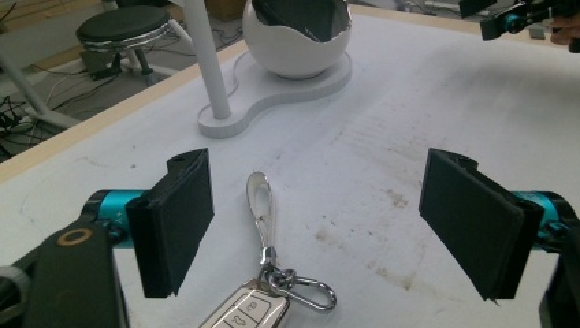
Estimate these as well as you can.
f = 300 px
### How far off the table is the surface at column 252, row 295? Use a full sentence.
Relative to the table, the height of the surface at column 252, row 295 is 0.015 m.

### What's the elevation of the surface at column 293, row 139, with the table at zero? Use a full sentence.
The surface at column 293, row 139 is 0.000 m above the table.

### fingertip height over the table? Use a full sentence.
The fingertips are 0.120 m off the table.

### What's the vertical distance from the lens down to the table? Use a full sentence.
The lens's height over the table is 0.205 m.

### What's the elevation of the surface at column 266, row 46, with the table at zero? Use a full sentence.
Measured up from the table, the surface at column 266, row 46 is at 0.065 m.

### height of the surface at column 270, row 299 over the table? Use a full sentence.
The surface at column 270, row 299 is 0.016 m above the table.

